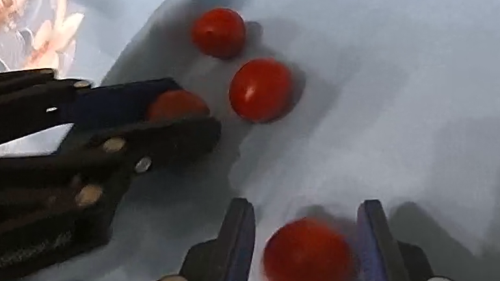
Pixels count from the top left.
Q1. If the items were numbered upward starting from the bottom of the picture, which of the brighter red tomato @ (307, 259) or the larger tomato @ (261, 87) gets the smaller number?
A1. the brighter red tomato

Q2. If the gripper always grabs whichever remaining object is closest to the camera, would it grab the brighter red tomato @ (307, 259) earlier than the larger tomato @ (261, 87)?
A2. yes

